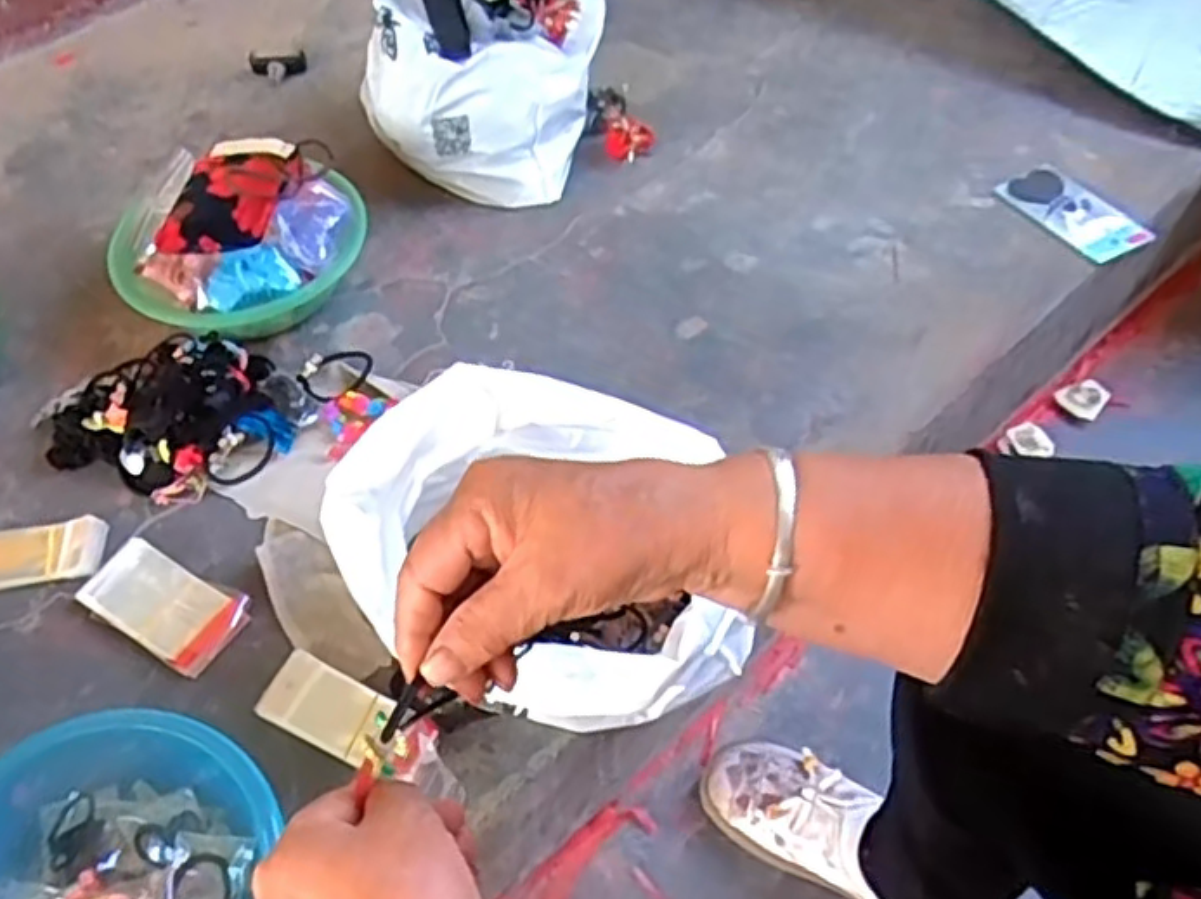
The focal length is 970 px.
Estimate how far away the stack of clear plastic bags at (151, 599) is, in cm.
75.0
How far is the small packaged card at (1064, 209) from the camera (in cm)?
96.0
